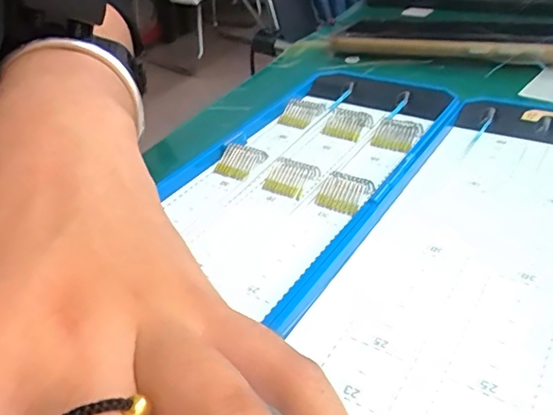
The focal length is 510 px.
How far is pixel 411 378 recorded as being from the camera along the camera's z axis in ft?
0.467

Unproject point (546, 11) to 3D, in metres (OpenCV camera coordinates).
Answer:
(0.236, -0.171, 0.459)

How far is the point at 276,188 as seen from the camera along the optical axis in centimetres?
22.6

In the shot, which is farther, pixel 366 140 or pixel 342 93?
pixel 342 93

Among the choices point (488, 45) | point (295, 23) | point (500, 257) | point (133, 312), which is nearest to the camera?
point (133, 312)

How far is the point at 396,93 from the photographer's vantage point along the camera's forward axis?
297 mm

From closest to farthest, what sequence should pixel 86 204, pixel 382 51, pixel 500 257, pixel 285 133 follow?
pixel 86 204, pixel 500 257, pixel 285 133, pixel 382 51

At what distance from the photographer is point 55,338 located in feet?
0.343

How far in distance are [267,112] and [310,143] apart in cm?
4.3

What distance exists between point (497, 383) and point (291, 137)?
16.4 centimetres

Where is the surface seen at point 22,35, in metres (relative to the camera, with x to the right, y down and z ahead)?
(-0.110, -0.074, 0.220)

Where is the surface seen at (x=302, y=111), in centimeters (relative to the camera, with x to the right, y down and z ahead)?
(1.5, -5.4, 28.9)

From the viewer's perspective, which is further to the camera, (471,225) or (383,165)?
(383,165)

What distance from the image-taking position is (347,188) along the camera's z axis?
0.732ft

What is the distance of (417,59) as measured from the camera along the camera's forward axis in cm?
36.3

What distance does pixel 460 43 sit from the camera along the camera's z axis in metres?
0.345

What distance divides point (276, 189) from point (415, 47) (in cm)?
19.2

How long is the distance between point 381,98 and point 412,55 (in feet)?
0.281

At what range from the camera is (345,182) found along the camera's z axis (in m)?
0.224

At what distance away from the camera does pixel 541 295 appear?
16.6 cm

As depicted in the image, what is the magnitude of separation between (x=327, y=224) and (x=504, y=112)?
128mm

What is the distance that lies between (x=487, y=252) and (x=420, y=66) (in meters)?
0.218

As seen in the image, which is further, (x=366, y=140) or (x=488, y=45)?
(x=488, y=45)
